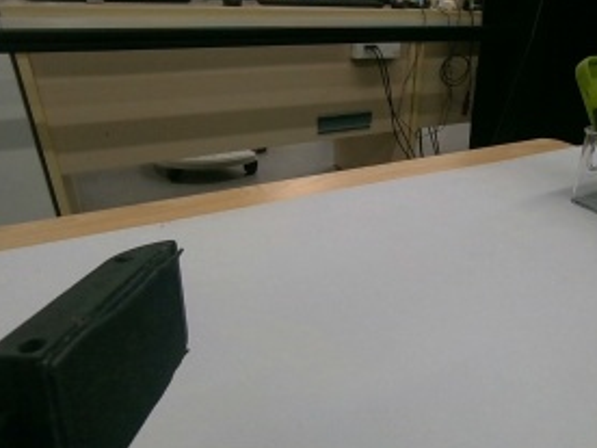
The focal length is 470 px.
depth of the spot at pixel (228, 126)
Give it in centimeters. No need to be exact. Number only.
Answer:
148
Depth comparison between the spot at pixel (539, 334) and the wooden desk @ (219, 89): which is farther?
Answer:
wooden desk @ (219, 89)
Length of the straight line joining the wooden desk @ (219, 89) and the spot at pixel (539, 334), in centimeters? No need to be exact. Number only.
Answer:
130
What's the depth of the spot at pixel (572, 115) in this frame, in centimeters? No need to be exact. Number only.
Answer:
119
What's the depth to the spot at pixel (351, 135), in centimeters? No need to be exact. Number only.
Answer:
166
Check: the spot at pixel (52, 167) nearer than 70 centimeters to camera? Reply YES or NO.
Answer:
NO.
